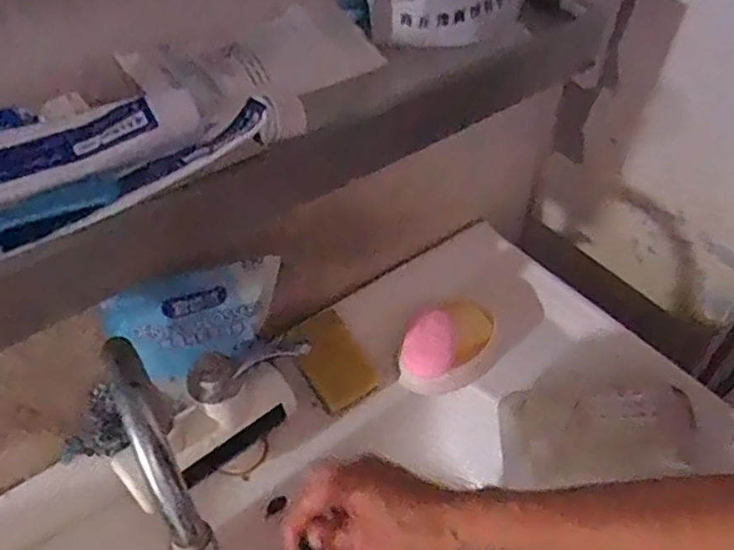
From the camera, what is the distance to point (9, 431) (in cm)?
51.5

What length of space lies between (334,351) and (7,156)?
343 mm

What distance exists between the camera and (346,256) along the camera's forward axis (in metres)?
0.675

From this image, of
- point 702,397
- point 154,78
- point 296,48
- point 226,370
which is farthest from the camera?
point 702,397

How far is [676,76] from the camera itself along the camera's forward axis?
0.578 metres

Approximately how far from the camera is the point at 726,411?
1.924 feet

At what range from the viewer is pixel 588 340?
26.22 inches

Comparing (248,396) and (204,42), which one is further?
(248,396)

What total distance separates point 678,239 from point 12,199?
601 mm

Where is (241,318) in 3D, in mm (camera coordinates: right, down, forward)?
(-104, 38, 542)

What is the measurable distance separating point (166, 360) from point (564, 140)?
0.485 metres

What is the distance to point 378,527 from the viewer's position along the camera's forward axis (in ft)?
1.337

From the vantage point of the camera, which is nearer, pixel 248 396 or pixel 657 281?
pixel 248 396

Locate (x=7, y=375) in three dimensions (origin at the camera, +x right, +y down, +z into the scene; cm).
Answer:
(-26.5, 7.7, 49.2)

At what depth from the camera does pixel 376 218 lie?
686 millimetres

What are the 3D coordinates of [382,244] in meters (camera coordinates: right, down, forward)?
(0.018, -0.032, 0.700)

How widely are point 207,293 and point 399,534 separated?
0.807ft

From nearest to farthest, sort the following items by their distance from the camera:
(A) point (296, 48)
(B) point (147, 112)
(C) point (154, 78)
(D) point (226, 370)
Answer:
(B) point (147, 112) → (C) point (154, 78) → (A) point (296, 48) → (D) point (226, 370)

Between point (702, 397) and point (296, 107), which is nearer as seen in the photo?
point (296, 107)

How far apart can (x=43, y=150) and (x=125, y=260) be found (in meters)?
0.139

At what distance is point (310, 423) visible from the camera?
2.042 ft

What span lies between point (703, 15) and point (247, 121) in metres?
0.422

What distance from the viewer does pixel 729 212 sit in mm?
602
